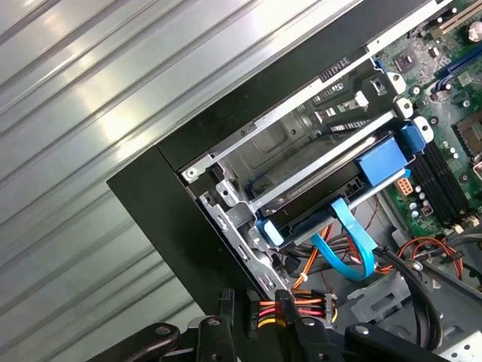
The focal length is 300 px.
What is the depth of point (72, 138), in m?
0.33
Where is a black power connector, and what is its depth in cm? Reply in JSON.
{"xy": [328, 310], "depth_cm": 17.7}
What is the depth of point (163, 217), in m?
0.17
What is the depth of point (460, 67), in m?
0.31
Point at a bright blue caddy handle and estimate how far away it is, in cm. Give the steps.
Pixel: (379, 159)
Endpoints: (364, 173), (400, 149)
Size in the image = sqrt((400 - 364)**2 + (173 - 149)**2) = 43 px
Physical size ~ 2.7 cm
Depth = focal length * physical size / size in the image = 300 * 2.7 / 43 = 18.8 cm
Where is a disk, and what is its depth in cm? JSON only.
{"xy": [323, 204], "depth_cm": 19.1}
